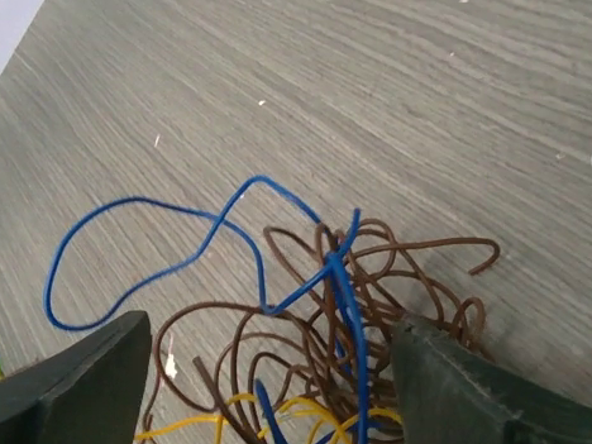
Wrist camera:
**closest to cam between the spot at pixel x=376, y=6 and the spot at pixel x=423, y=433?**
spot at pixel x=423, y=433

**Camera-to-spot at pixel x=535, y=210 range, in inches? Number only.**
6.9

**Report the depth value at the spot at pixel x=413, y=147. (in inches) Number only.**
8.1

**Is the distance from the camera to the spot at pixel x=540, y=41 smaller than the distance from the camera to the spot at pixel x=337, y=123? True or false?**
true

